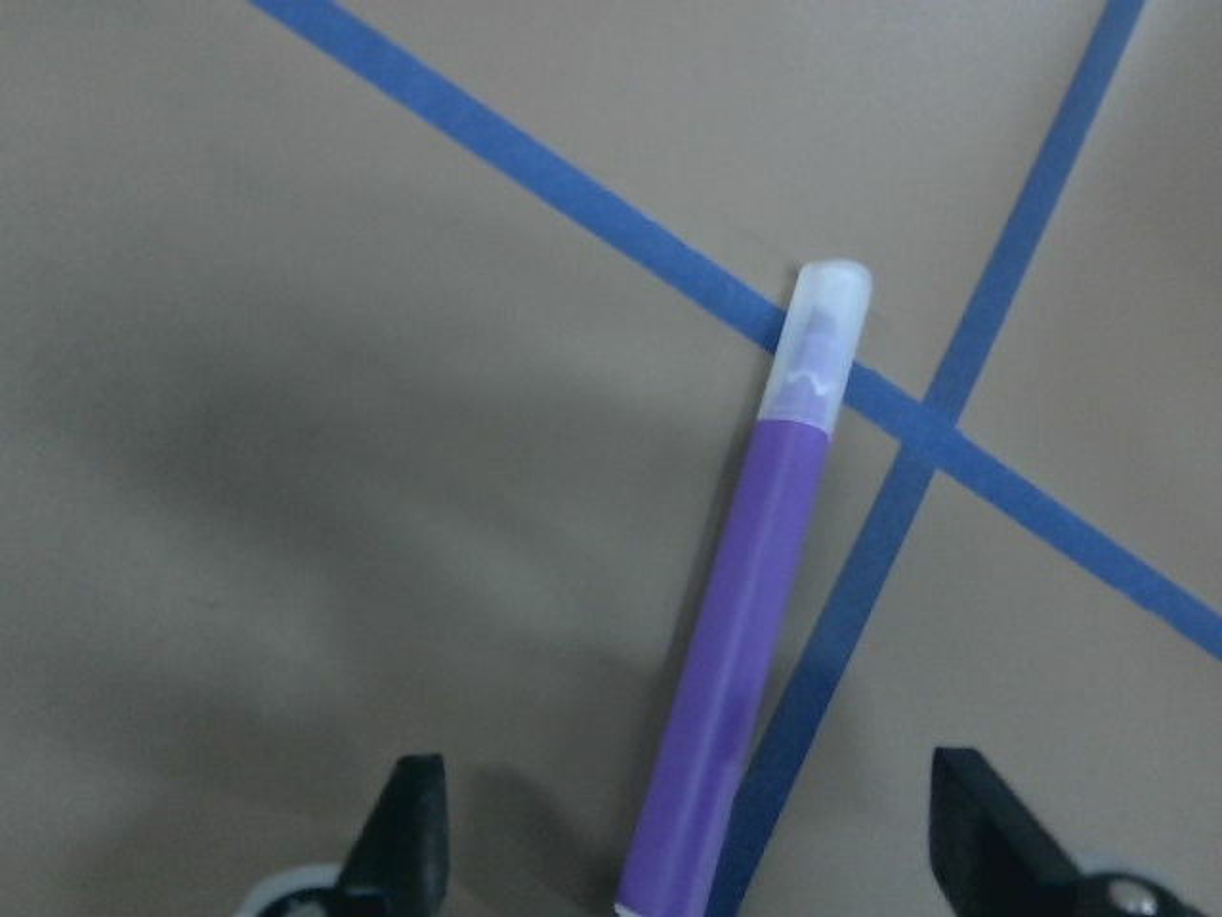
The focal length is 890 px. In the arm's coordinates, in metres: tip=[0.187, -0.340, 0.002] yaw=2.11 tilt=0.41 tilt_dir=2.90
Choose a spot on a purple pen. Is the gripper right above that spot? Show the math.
Purple pen: pixel (743, 631)
Going straight down, the gripper lands at: (678, 776)
Offset right in the picture ≈ 0.014 m
Offset up in the picture ≈ 0.025 m
Picture right, in the arm's axes = (cos(yaw), sin(yaw)) = (cos(2.11), sin(2.11)) = (-0.513, 0.858)
Picture up, in the arm's axes = (-sin(yaw), cos(yaw)) = (-0.858, -0.513)
Move = offset right × picture right + offset up × picture up = 0.014 × (-0.513, 0.858) + 0.025 × (-0.858, -0.513) = (-0.029, -0.001) m
Target = tip + move = (0.187, -0.340) + (-0.029, -0.001) = (0.158, -0.341) m
Length of the move = √((-0.029)² + (-0.001)²) = 0.029 m
Lined up (within 0.02 m)? 0.029 ≥ 0.02, so no
